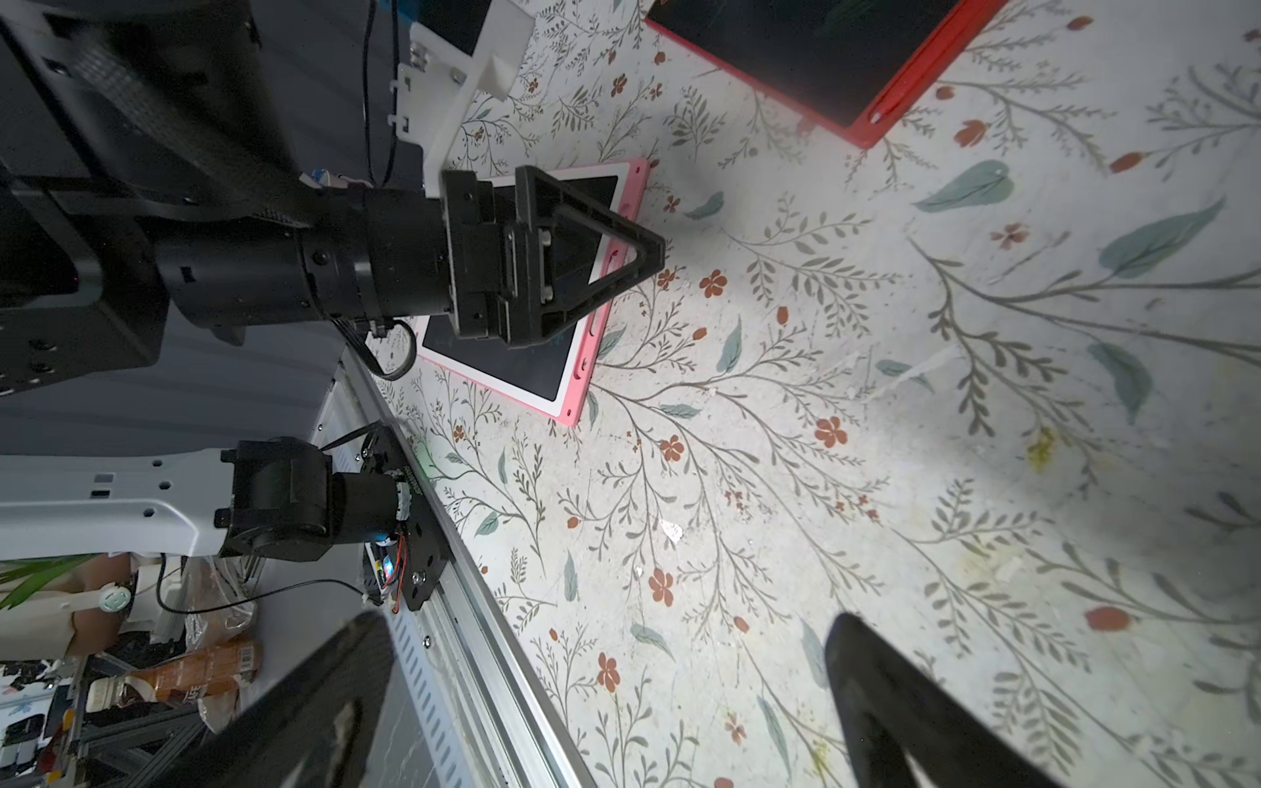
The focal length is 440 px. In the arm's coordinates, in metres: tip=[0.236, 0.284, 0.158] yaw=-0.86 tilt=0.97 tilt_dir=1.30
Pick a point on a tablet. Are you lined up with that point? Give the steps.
Tablet: pixel (540, 375)
Spot straight below the gripper: (811, 581)
Error right in the image ≈ -0.185 m
Error up in the image ≈ 0.127 m
Image right, in the arm's axes = (cos(yaw), sin(yaw)) = (cos(-0.86), sin(-0.86)) = (0.652, -0.758)
Image up, in the arm's axes = (-sin(yaw), cos(yaw)) = (0.758, 0.652)
Move = error right * image right + error up * image up = -0.185 * (0.652, -0.758) + 0.127 * (0.758, 0.652) = (-0.024, 0.223) m
Target = tip + move = (0.236, 0.284) + (-0.024, 0.223) = (0.212, 0.507) m
Length of the move = sqrt((-0.024)^2 + 0.223^2) = 0.224 m
Lined up (within 0.02 m)? 0.224 >= 0.02, so no
